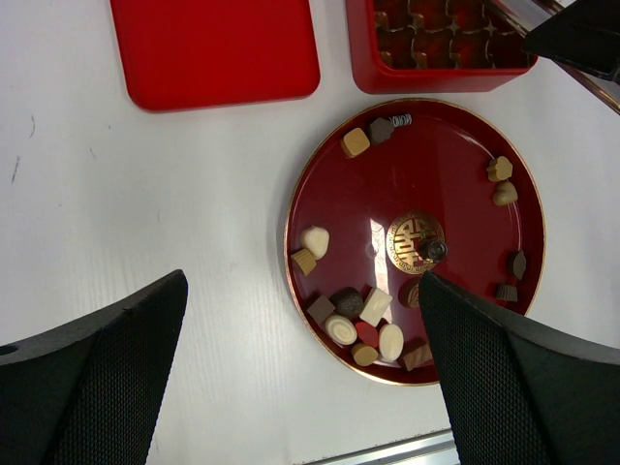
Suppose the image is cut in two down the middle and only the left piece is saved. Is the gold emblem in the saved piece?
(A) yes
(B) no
(B)
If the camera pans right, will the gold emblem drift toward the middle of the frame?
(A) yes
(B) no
(A)
